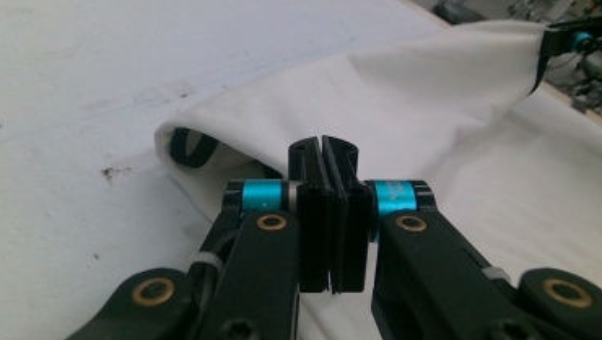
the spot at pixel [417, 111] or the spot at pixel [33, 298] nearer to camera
The spot at pixel [33, 298]
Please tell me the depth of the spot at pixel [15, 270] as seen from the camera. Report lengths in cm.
~12.5 centimetres
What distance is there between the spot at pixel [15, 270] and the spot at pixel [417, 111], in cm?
~26.4 centimetres
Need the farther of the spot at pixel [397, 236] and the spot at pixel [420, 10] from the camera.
The spot at pixel [420, 10]
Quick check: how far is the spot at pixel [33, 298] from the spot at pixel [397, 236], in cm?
~12.9 centimetres
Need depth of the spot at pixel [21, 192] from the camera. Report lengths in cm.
~14.5 centimetres
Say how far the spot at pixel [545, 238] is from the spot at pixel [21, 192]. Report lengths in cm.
~30.3 centimetres
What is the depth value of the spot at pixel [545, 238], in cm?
~24.4 centimetres
